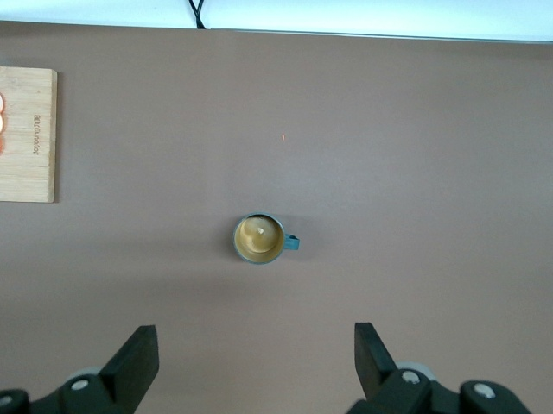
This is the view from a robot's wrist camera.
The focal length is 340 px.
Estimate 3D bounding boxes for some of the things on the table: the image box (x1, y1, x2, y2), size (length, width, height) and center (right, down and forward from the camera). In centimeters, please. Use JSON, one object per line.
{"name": "blue mug", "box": [233, 212, 300, 264], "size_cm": [10.0, 9.1, 6.2], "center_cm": [-2.6, 5.4, 58.7]}

